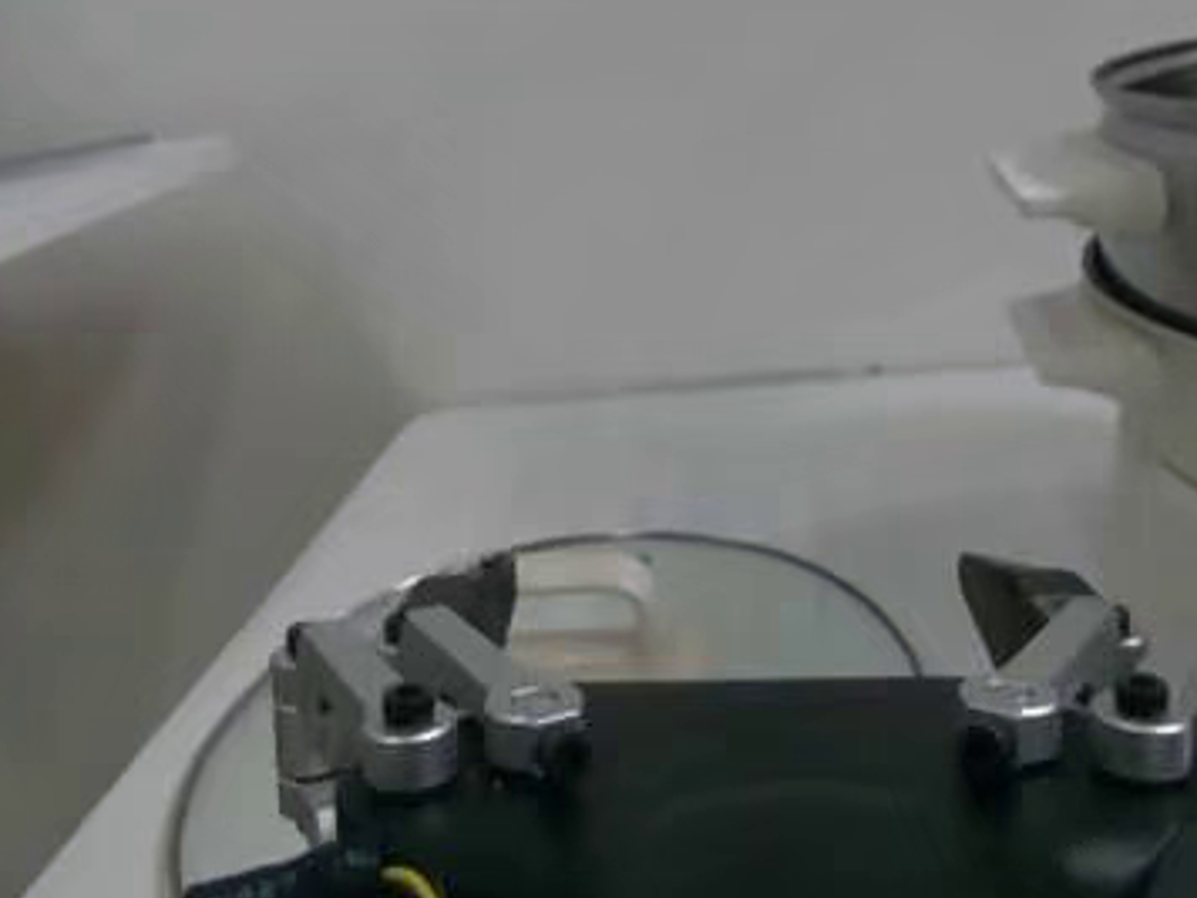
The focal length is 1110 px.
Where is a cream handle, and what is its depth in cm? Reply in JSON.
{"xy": [1070, 179], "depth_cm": 36.5}
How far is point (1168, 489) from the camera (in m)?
0.381
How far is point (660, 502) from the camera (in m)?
0.599
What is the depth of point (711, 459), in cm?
64.5
